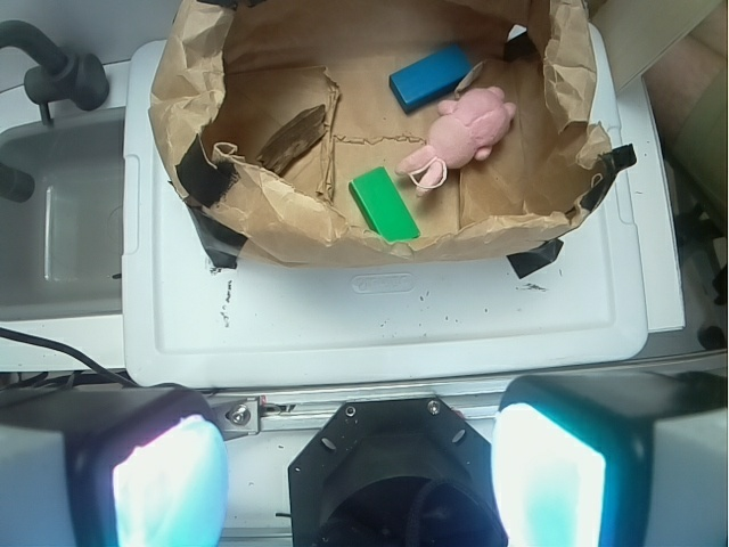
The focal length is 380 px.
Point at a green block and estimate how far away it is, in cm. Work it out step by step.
Location: (376, 194)
Endpoints: (366, 218), (401, 199)
Size in the image = sqrt((401 - 366)**2 + (218 - 199)**2) = 40 px
Real size ~ 3.0 cm
Distance = focal length * real size / size in the image = 380 * 3.0 / 40 = 28.5 cm
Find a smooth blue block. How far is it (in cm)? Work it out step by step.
Location: (434, 76)
Endpoints: (395, 95), (467, 60)
Size in the image = sqrt((467 - 395)**2 + (95 - 60)**2) = 80 px
Real size ~ 6.4 cm
Distance = focal length * real size / size in the image = 380 * 6.4 / 80 = 30.4 cm
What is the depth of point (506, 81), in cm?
29.2
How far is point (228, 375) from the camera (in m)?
0.279
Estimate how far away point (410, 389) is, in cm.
27.7
